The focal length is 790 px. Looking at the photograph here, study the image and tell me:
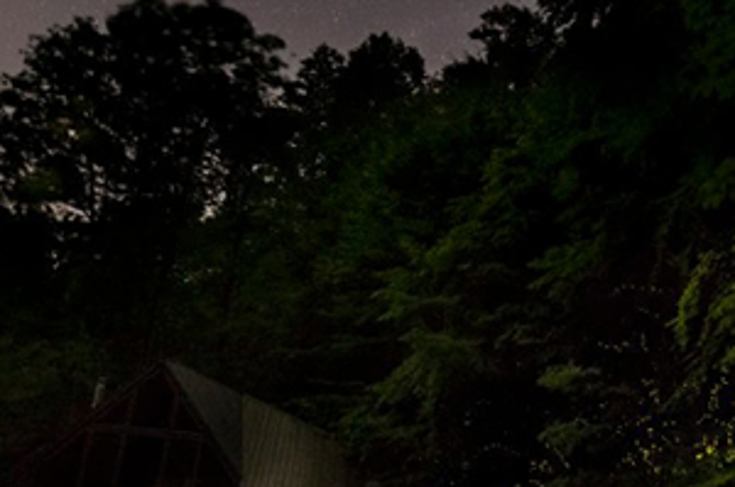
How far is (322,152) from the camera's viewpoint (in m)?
45.5

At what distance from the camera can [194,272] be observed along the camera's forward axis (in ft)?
148

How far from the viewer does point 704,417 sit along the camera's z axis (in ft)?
48.1

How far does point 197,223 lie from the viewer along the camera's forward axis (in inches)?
1714

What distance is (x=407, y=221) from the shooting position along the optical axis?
974 inches

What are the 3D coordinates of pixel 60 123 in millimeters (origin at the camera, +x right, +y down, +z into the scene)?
(-13644, -5434, 40313)

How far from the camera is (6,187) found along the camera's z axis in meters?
40.0

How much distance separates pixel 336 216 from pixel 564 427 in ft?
77.9

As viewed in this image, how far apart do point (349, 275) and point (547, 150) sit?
18.0 metres

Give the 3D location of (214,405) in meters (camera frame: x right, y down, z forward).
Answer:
(-5.24, 5.78, 29.71)

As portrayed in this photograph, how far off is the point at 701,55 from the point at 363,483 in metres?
22.8

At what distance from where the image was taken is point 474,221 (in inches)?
789

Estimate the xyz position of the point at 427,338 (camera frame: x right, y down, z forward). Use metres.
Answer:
(1.56, 2.41, 20.08)

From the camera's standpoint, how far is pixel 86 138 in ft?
132

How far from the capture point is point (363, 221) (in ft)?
98.6
